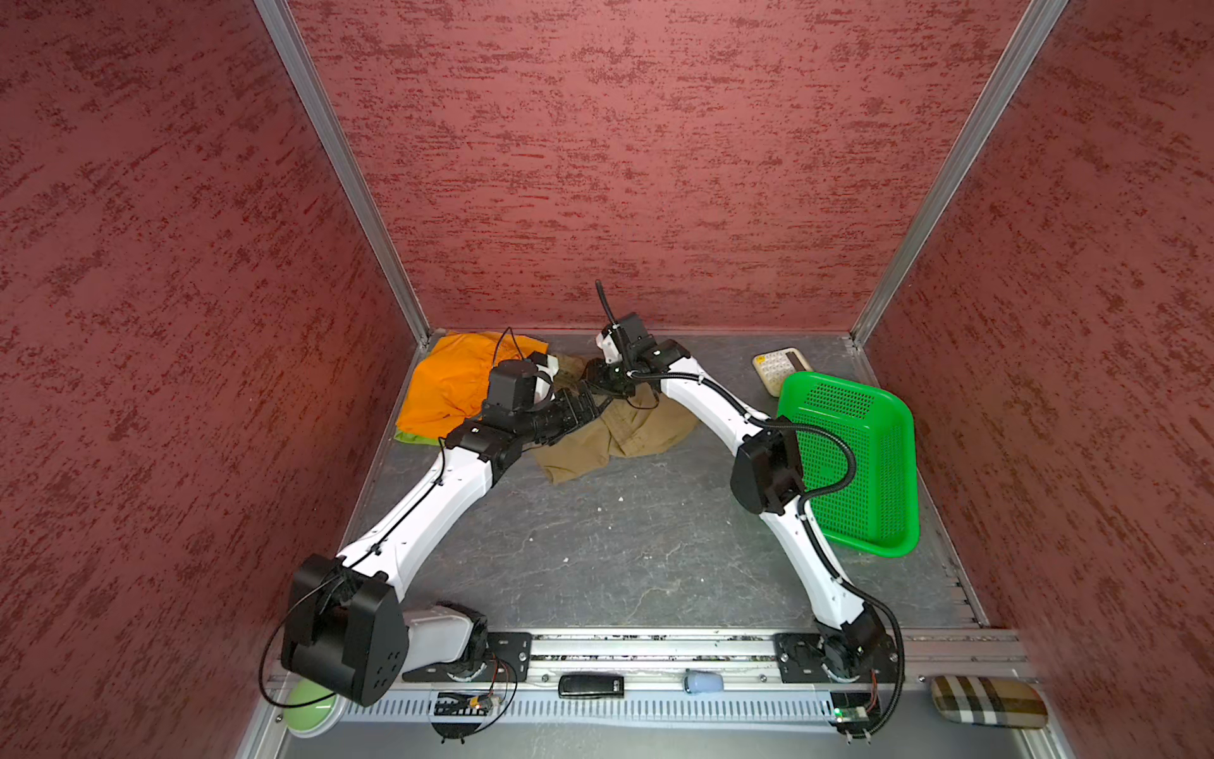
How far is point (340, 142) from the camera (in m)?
0.880
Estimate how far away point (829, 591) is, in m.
0.653
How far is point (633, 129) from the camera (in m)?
0.870
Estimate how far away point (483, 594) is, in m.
0.822
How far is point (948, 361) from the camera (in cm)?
95.6
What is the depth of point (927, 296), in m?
1.027
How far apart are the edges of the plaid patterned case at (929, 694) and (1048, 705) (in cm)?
17.6
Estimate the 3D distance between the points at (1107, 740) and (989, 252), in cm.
77.1
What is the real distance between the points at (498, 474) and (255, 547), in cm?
43.5
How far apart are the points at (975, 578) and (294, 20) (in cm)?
156.1
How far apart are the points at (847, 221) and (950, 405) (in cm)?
45.1
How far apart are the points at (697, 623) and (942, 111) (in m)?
1.039
